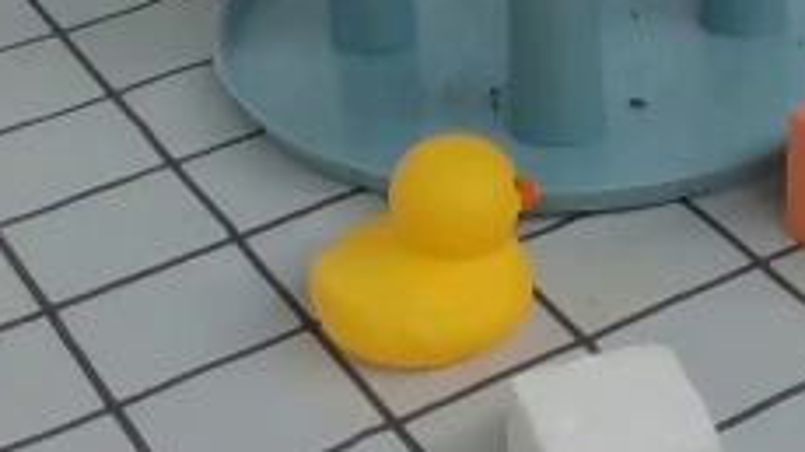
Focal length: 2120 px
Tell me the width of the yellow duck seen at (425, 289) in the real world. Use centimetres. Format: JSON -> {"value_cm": 5.4}
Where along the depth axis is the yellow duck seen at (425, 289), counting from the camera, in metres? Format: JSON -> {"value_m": 0.475}
